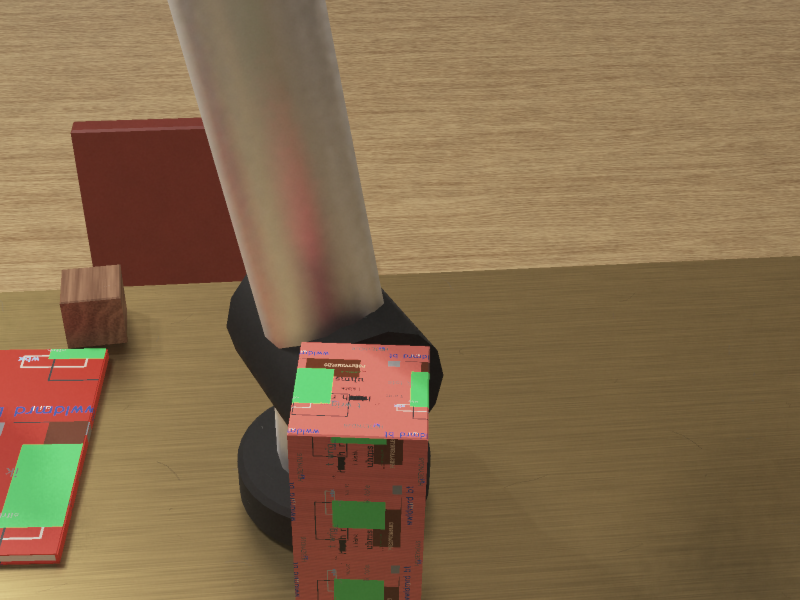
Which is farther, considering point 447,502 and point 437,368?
point 447,502

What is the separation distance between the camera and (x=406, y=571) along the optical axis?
635mm

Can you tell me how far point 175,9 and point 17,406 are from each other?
40.9 cm

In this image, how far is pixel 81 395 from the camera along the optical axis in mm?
885

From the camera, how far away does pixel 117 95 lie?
320.4cm

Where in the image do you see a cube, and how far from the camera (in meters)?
(93, 306), 0.923 meters

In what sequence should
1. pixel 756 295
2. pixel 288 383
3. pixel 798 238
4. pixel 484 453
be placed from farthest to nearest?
pixel 798 238
pixel 756 295
pixel 484 453
pixel 288 383

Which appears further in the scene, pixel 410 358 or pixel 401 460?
pixel 410 358

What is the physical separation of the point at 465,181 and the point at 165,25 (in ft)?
4.068

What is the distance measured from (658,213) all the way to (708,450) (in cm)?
197.4

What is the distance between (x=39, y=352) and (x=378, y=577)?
40.8 cm

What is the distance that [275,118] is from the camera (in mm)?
596

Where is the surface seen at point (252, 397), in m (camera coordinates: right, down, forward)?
(-0.112, 0.074, 0.901)

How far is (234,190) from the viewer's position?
25.07 inches

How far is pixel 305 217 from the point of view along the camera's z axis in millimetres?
640

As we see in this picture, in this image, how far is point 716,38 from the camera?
3576mm

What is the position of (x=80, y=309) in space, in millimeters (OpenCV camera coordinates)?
(-249, 7, 923)

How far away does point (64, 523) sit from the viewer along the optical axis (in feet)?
2.573
